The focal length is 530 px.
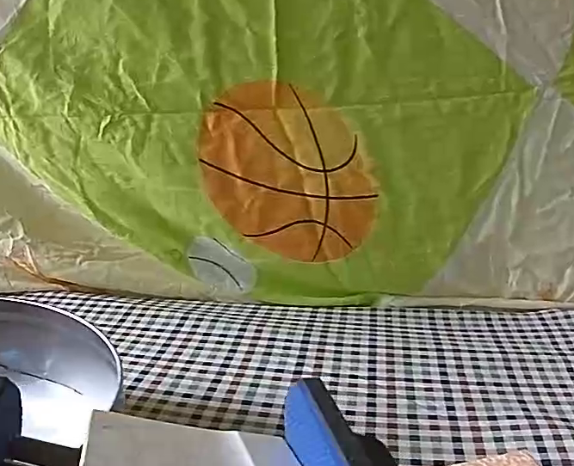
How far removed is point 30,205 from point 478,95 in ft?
1.433

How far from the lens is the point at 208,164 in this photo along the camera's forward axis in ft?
1.476

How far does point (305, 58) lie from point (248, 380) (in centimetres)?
26.0

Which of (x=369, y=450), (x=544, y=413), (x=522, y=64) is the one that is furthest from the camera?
(x=522, y=64)

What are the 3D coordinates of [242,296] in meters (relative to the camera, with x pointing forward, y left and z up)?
(0.508, 0.043, -0.061)

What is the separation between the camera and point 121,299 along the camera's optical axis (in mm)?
504

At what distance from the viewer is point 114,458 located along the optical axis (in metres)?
0.089

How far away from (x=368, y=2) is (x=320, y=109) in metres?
0.103

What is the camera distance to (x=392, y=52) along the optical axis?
423 mm

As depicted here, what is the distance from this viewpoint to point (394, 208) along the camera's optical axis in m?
0.458

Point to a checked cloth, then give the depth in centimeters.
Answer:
[533,371], 37.4 centimeters

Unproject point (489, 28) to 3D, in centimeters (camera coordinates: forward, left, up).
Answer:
(41.6, -18.5, 17.3)

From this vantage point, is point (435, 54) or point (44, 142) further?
point (44, 142)

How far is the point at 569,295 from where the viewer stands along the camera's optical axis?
474mm

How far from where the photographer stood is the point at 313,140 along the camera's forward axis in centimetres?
44.3

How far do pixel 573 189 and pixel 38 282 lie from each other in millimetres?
544

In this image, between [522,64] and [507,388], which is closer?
[507,388]

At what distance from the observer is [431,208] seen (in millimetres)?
457
